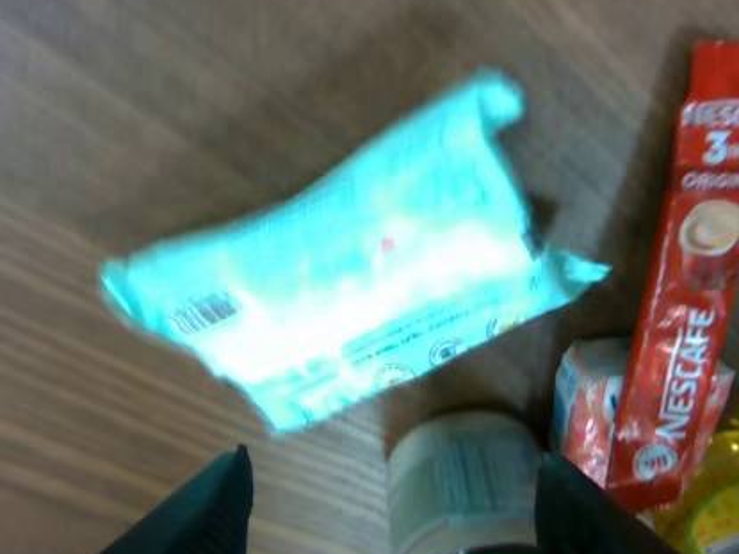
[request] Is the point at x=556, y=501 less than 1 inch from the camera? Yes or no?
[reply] No.
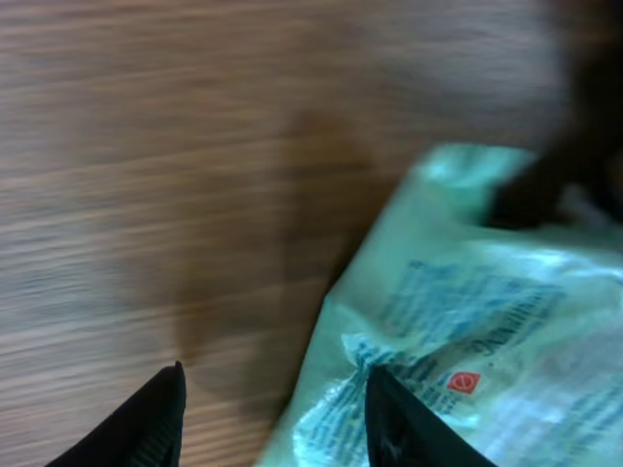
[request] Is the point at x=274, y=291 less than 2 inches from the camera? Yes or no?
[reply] No.
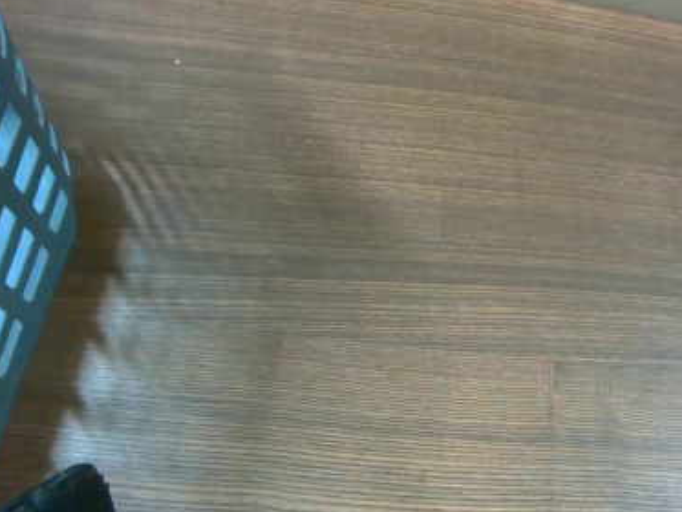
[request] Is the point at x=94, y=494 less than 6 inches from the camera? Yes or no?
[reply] Yes.
